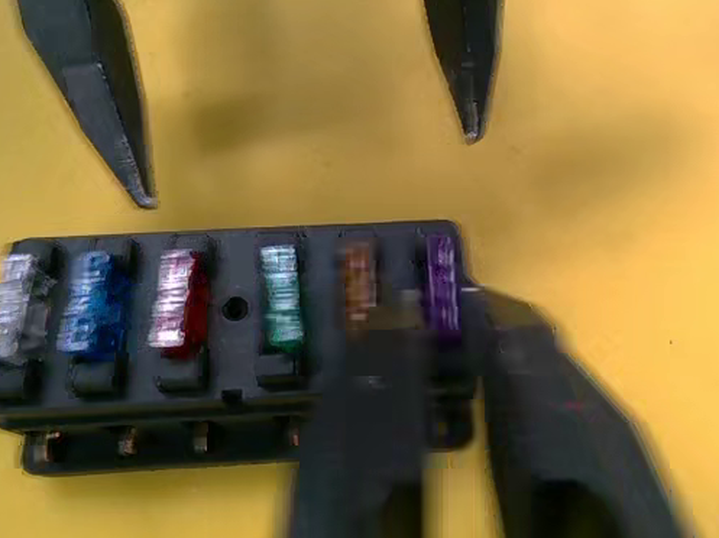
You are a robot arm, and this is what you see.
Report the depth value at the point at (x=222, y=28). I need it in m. 0.175 metres
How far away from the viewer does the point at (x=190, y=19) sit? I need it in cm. 17.6 centimetres
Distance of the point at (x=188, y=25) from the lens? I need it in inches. 6.9 inches
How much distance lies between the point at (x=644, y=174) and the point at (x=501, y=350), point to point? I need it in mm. 103 millimetres
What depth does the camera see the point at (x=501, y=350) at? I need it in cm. 7.7 centimetres
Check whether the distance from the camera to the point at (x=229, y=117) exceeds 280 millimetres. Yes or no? no
